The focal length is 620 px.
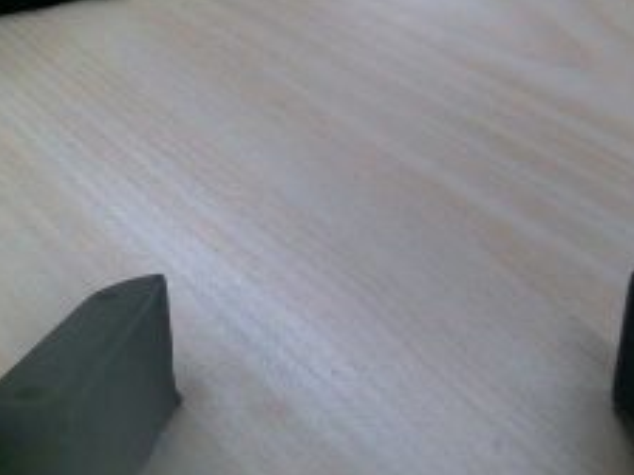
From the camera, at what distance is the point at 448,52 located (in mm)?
146

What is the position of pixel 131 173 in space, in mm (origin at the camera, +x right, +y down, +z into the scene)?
(-38, -13, 130)

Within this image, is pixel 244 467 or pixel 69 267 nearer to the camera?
pixel 244 467

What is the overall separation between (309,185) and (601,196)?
59 mm

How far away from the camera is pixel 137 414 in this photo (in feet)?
0.259

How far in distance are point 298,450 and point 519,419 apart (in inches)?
1.45

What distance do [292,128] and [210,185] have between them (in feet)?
0.073

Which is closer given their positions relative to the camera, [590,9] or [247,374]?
[247,374]

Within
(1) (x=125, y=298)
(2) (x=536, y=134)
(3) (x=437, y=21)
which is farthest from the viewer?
(3) (x=437, y=21)

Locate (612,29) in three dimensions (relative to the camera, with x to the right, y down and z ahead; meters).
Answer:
(0.072, -0.050, 0.149)

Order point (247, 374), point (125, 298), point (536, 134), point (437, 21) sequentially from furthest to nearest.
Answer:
point (437, 21) > point (536, 134) > point (247, 374) > point (125, 298)

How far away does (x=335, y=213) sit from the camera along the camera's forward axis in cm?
12.3

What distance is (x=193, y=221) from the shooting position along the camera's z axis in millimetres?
123

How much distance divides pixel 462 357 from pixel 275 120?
6.6cm

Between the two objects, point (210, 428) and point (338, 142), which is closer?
point (210, 428)

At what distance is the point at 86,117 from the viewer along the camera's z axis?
5.48 inches

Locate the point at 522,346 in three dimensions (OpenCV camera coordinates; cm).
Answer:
(3.6, 1.9, 10.6)

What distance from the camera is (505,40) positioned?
0.484 feet

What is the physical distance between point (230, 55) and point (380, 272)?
68 millimetres

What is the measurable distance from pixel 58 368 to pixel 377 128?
8.8 centimetres

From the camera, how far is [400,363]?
10.5cm

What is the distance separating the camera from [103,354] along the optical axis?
0.071 meters

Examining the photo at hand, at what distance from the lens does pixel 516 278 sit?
0.113 metres
